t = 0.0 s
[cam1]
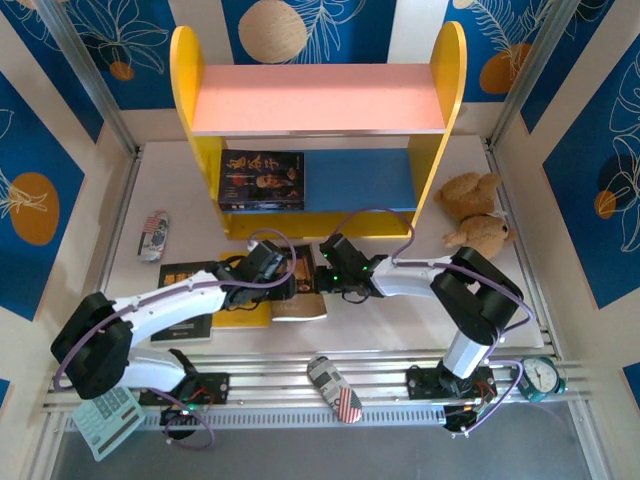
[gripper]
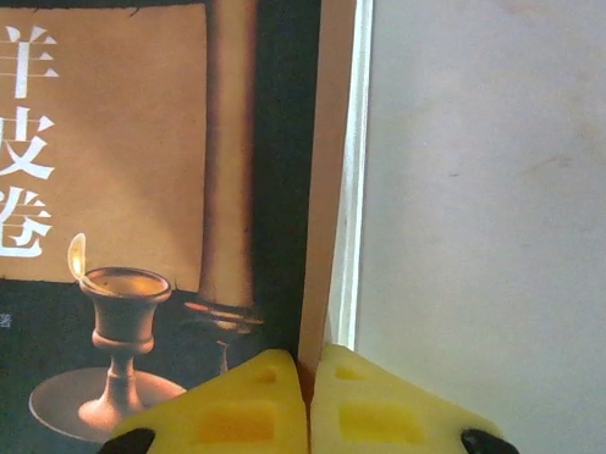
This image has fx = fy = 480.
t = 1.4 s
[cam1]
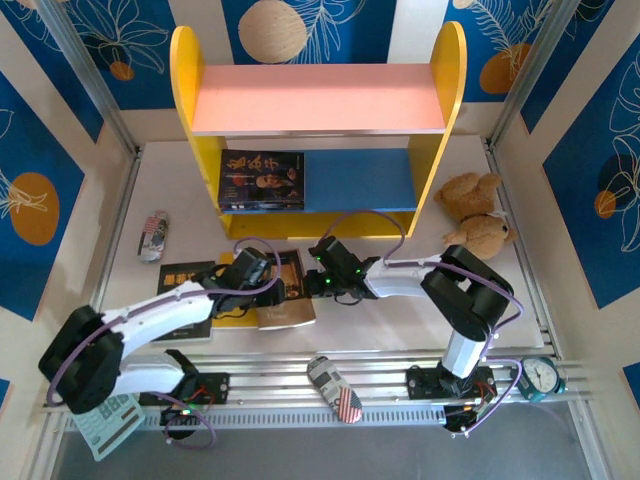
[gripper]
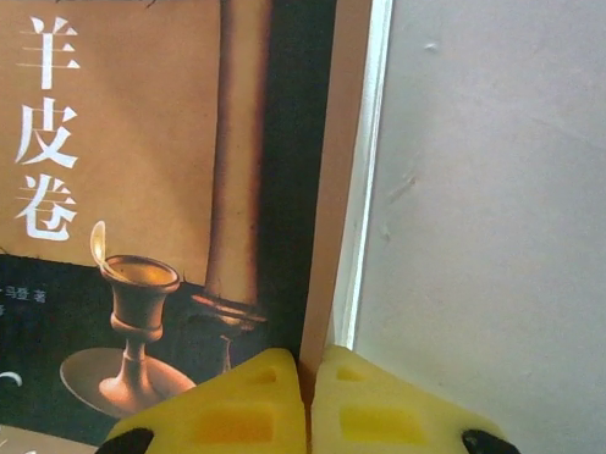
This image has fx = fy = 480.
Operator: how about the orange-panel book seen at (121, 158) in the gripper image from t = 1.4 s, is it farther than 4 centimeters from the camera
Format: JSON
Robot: {"value": true}
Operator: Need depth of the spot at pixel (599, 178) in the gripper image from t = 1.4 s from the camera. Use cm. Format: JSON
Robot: {"value_cm": 7.3}
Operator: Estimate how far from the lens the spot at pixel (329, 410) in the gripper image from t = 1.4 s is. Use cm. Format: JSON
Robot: {"value_cm": 7.0}
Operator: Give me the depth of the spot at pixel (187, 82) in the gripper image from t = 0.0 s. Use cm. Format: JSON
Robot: {"value_cm": 8.5}
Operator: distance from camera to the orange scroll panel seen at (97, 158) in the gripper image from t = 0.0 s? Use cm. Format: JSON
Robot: {"value_cm": 9.0}
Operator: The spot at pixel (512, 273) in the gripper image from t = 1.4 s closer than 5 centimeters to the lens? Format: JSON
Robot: {"value": false}
